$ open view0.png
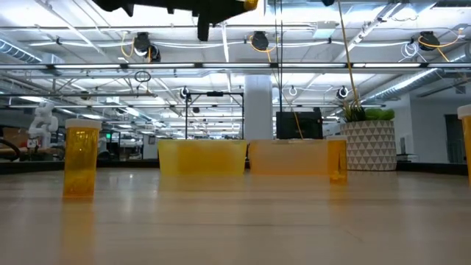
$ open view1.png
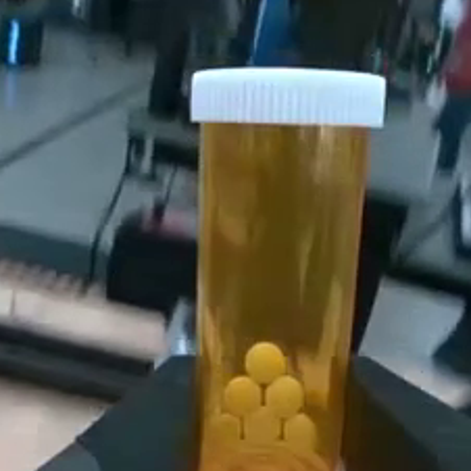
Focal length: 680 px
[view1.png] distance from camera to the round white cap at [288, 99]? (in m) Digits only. 0.083
